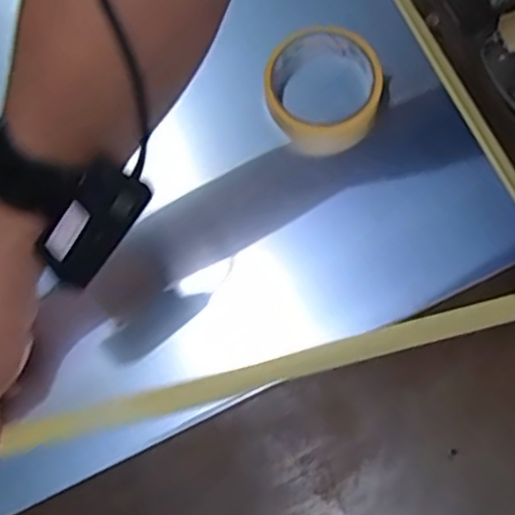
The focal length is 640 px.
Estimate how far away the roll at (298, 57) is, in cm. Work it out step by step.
Opposite edges: (324, 25), (324, 157)
Physical size ≈ 10.4 cm
Size in pixels = 157 - 25 = 132 px
Depth = focal length * physical size / size in pixels = 640 * 10.4 / 132 = 50.4 cm
